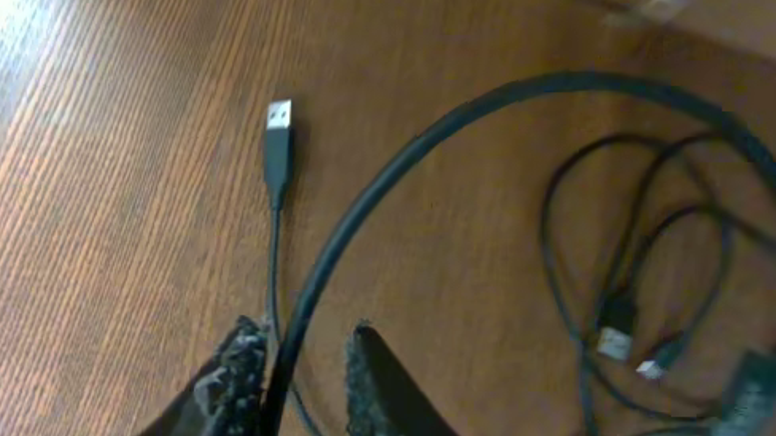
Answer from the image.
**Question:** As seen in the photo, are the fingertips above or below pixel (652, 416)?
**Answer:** The fingertips appear above pixel (652, 416) in the photo.

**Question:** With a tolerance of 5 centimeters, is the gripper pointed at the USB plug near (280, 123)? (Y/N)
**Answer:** Y

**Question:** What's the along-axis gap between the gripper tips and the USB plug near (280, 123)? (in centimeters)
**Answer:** Projected onto the approach axis, the distance from the fingertips to the USB plug near (280, 123) comes to 15.2 centimeters.

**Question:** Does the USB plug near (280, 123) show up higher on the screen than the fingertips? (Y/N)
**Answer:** Y.

